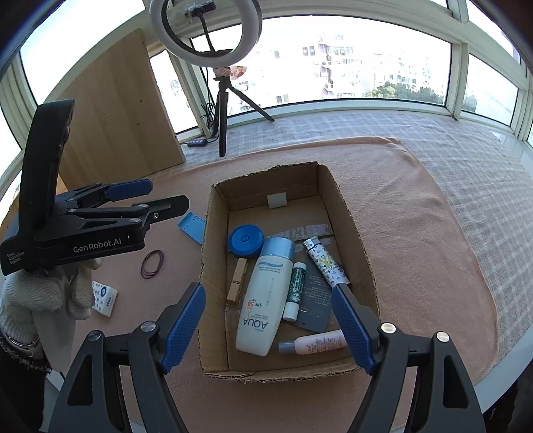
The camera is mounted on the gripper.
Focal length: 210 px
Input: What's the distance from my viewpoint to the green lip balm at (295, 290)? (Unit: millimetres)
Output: 223 mm
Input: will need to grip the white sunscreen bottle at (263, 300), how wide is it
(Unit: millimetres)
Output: 46 mm
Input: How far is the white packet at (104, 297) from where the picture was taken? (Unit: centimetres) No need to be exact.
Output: 26 cm
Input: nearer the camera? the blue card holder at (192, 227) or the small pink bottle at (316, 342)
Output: the small pink bottle
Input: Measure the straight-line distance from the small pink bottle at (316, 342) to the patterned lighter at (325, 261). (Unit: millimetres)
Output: 99 mm
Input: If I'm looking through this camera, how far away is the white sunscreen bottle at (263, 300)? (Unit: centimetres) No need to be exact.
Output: 21 cm
